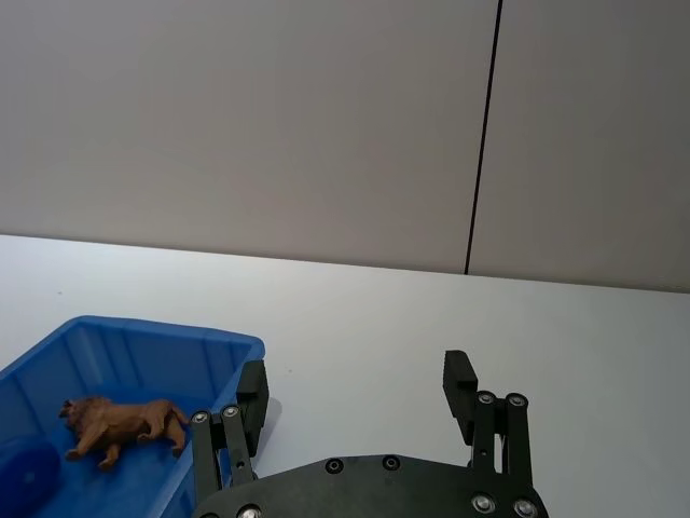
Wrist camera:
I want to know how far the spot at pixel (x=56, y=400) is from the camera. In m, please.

approx. 0.340 meters

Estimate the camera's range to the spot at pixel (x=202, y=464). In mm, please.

approx. 137 millimeters

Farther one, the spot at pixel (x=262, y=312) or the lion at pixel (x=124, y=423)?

the spot at pixel (x=262, y=312)

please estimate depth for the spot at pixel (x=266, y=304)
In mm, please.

approx. 507 millimeters

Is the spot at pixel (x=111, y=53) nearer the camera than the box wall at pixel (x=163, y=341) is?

no

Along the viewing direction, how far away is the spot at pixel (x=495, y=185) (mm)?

approx. 510 millimeters

